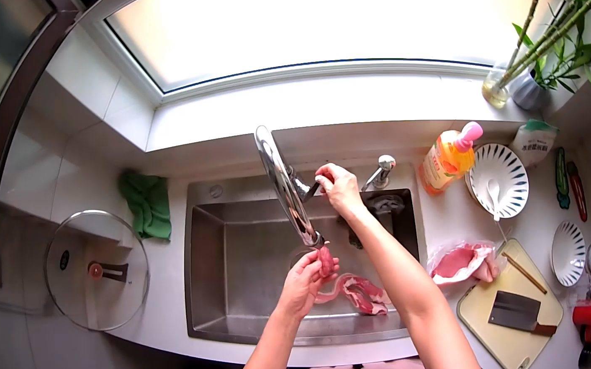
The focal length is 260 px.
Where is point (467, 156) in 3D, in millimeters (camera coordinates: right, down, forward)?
(364, -62, 460)

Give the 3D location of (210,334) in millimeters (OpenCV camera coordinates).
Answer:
(-239, 401, 588)

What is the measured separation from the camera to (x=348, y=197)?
46.8 centimetres

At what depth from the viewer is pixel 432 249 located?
0.557m

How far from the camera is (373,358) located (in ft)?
1.642

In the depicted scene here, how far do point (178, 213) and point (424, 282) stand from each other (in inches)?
25.95

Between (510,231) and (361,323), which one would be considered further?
(361,323)

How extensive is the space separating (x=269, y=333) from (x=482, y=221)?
1.906 ft

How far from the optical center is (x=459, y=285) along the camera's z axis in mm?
501

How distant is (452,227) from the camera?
54.4 cm

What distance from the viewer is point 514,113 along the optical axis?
0.494m

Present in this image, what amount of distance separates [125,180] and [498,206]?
1.076 m

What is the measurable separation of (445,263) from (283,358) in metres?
0.423

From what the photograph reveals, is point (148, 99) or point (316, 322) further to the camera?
point (316, 322)

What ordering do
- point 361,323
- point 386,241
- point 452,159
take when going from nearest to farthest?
point 386,241 < point 452,159 < point 361,323

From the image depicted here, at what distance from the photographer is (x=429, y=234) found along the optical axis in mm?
569

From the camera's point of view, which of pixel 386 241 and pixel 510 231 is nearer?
pixel 386 241

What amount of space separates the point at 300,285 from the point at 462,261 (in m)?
0.402

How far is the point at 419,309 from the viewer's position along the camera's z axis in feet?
0.989

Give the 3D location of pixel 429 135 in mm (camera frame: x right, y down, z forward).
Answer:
(338, -128, 582)

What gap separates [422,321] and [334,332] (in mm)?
454

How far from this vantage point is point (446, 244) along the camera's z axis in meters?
0.540

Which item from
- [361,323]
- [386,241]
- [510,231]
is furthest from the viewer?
[361,323]
